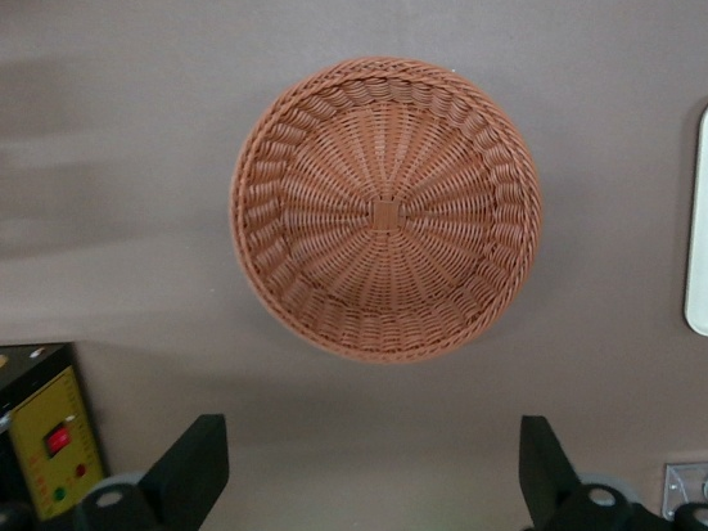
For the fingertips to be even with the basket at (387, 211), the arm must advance 0.355 metres.
